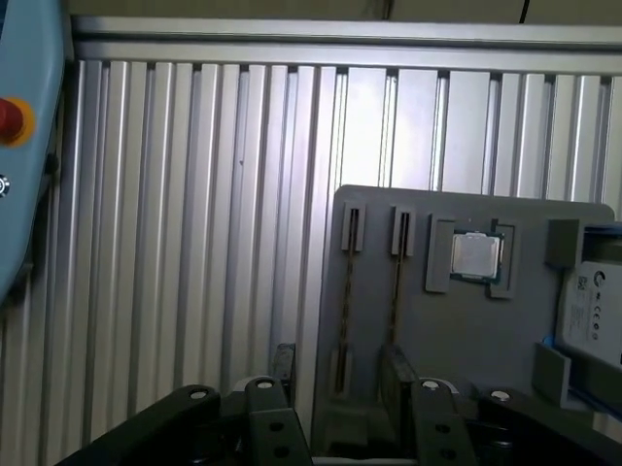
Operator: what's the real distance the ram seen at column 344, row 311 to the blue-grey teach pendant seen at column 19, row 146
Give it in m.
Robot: 0.277 meters
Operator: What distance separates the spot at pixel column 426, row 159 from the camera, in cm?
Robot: 29.6 centimeters
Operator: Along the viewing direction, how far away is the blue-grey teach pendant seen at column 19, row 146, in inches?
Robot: 11.3 inches
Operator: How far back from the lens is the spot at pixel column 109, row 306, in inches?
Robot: 12.8 inches
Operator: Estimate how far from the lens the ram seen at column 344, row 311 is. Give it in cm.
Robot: 29.6 centimeters
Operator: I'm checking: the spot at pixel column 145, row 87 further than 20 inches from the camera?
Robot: no
